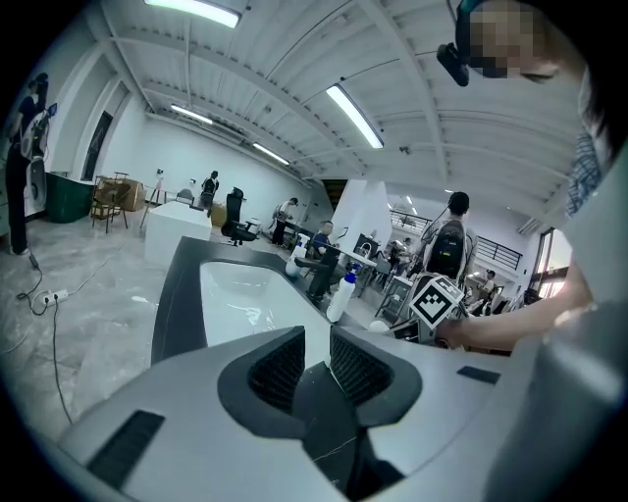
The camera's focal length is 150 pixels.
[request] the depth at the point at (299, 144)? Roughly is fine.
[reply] 3.3 m
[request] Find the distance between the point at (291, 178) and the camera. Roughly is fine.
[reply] 4.7 m
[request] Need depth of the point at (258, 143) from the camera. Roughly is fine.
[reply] 3.3 m
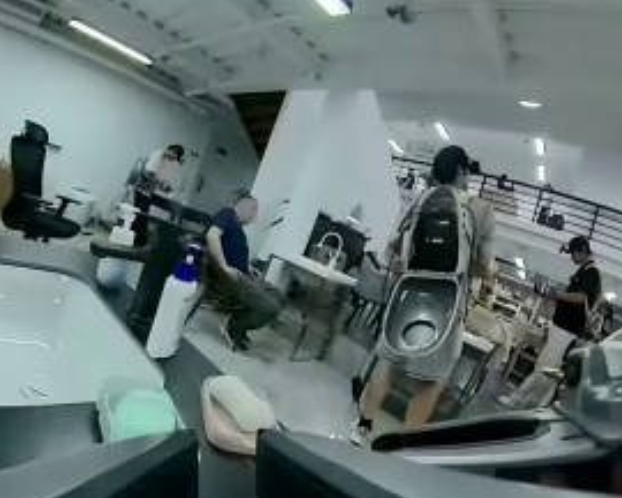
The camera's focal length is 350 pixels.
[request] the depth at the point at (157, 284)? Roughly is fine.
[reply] 0.5 m
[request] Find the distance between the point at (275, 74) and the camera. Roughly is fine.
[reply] 3.9 m
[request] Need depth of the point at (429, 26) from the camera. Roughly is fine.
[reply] 2.5 m
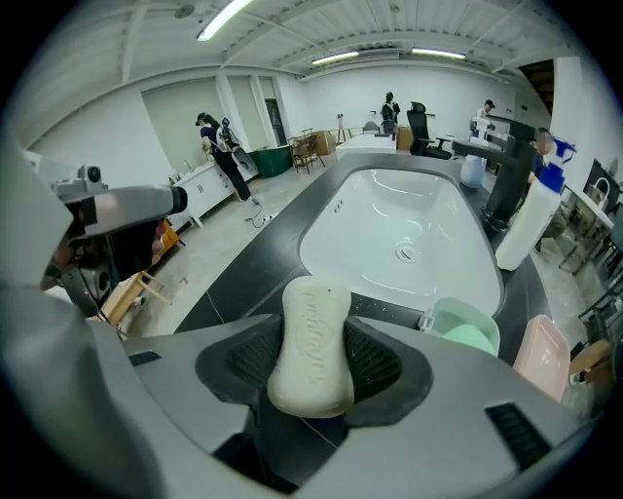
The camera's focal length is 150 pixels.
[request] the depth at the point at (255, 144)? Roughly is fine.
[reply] 3.3 m
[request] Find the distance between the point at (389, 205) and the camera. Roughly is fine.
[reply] 0.4 m
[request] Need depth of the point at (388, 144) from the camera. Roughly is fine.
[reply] 1.5 m
